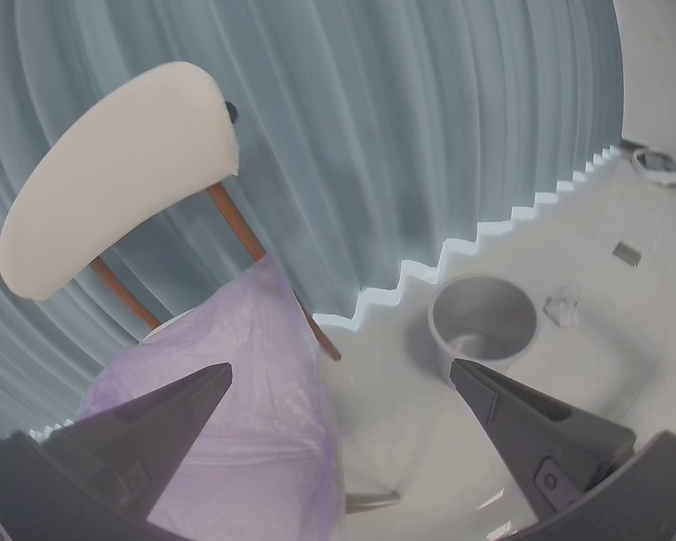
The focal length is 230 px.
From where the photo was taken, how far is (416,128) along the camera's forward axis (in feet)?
1.89

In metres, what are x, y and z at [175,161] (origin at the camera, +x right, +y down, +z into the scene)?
(-0.205, -0.132, 0.235)

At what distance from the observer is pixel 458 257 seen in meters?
0.90

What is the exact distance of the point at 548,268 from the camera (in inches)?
26.58

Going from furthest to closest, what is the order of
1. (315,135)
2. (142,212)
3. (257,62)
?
(315,135)
(257,62)
(142,212)

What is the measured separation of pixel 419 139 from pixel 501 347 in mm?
638

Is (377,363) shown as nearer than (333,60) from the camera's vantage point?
No

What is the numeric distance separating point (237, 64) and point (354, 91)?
0.956 ft

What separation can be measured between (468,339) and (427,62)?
837 millimetres

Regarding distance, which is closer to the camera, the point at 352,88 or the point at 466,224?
the point at 352,88

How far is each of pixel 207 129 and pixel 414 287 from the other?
2.742 feet

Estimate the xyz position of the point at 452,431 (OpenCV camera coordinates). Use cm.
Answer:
(28.6, 41.2, 49.2)

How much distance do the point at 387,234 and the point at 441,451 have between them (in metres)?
0.65

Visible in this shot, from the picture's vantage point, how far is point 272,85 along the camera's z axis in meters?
0.42

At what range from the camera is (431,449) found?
0.48 meters

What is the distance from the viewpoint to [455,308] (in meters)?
0.60

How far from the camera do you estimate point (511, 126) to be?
2.083 ft

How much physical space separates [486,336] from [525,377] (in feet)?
0.54

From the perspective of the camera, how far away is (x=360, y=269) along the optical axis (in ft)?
2.79

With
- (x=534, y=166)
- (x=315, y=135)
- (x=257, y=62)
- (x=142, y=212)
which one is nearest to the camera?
(x=142, y=212)

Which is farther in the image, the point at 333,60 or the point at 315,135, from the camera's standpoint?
the point at 315,135

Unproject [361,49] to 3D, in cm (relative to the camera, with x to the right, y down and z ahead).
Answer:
(6.3, -57.7, 45.3)

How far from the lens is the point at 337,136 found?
55.0 centimetres
